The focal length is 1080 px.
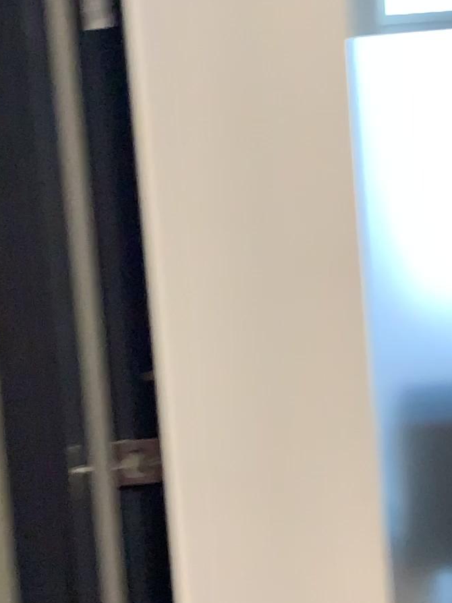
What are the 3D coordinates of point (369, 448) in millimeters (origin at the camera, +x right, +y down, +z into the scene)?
(168, 172, 1248)

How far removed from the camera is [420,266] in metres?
1.65

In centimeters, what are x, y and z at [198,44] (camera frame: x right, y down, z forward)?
(-3, -29, 122)

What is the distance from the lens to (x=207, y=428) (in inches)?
48.7

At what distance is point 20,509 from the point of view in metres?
1.14

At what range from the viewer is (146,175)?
4.01 ft

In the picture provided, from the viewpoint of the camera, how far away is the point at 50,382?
114cm

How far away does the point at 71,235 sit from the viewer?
1.23 m

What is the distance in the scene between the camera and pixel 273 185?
1226mm

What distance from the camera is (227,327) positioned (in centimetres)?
123

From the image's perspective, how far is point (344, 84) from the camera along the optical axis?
1.61m

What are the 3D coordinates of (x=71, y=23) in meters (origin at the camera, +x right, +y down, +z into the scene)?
(-0.17, -0.31, 1.22)
